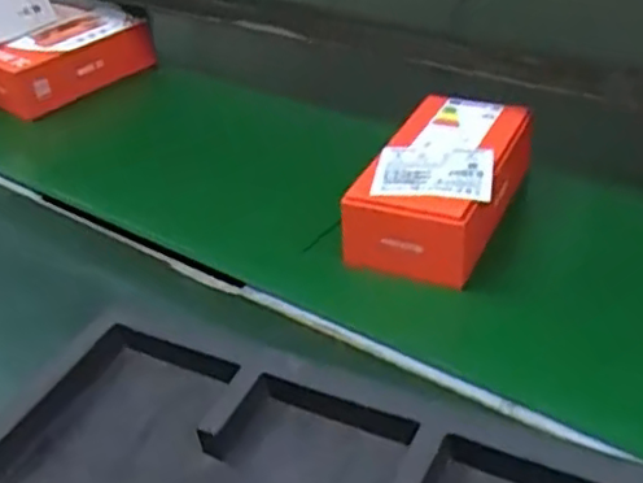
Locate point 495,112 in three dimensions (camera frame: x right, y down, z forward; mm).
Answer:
(143, -106, 673)

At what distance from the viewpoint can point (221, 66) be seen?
111.5 centimetres

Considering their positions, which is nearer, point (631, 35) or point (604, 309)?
point (604, 309)

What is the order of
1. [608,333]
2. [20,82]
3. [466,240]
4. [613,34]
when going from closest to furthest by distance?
[466,240] < [608,333] < [20,82] < [613,34]

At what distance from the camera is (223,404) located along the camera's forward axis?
0.470 meters

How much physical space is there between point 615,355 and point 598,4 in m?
0.742

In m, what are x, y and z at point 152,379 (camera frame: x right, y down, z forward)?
(-0.105, 0.086, 0.505)

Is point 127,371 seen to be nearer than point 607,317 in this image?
Yes

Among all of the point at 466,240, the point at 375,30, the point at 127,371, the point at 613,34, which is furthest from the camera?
the point at 613,34

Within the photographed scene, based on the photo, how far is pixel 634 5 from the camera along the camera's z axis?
127.6 cm

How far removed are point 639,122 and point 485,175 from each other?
0.653 feet

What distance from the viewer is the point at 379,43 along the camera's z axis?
111.6cm

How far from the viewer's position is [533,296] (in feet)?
2.318

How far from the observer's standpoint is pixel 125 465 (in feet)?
1.515

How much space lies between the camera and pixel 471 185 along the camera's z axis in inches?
22.56

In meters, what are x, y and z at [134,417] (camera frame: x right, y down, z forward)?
(-0.112, 0.105, 0.483)

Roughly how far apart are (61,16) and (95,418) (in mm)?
643

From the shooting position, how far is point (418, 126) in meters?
0.663

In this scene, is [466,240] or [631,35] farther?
[631,35]

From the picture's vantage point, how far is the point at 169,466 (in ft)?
1.494

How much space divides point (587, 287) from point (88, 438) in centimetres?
43.1

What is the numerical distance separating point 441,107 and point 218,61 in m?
0.511

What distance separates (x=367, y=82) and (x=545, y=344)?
580 millimetres
